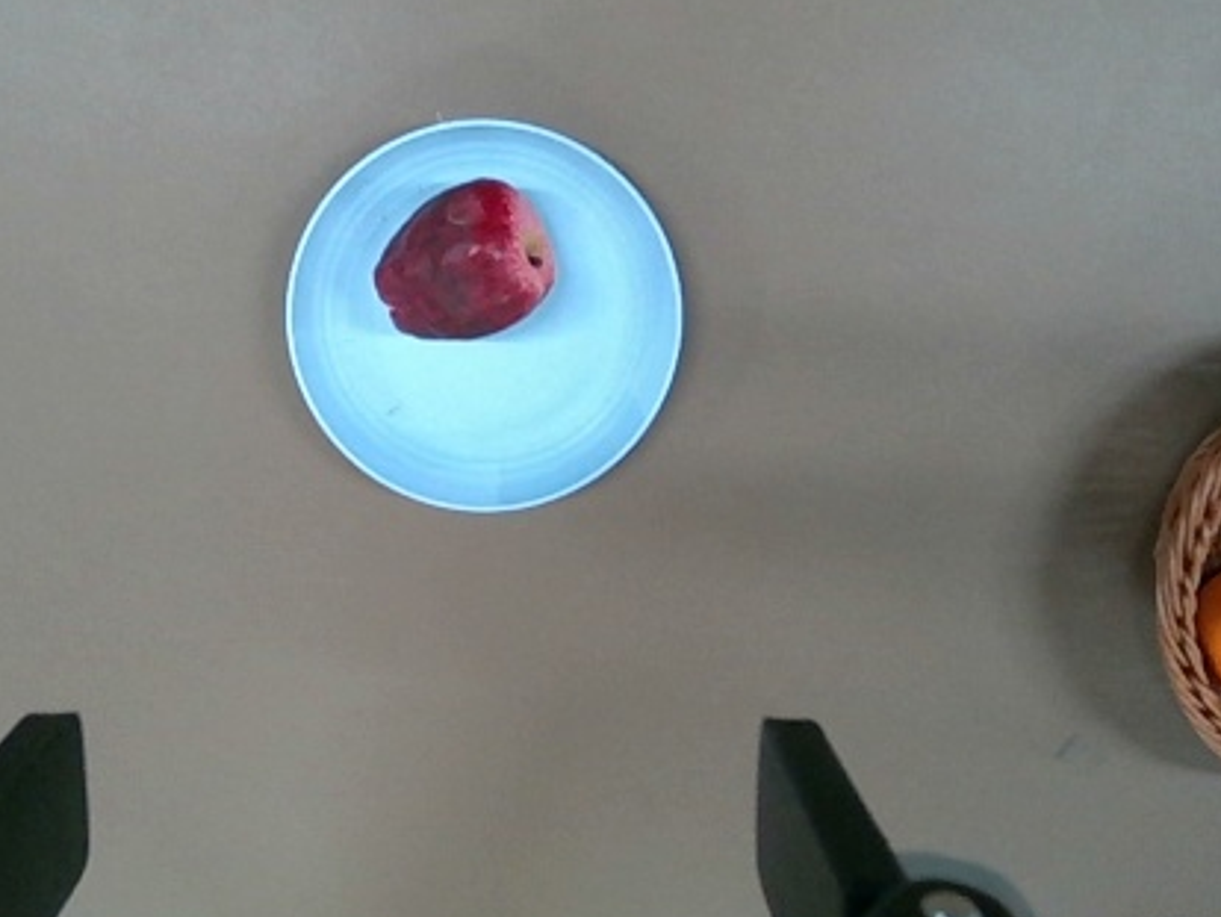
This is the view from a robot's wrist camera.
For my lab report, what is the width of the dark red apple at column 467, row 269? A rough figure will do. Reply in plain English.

The real-world width of the dark red apple at column 467, row 269 is close to 8cm.

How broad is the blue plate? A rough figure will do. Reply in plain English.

The real width of the blue plate is roughly 20cm.

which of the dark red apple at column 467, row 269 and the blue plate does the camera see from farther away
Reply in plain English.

Of the dark red apple at column 467, row 269 and the blue plate, the one farther from the camera is the blue plate.

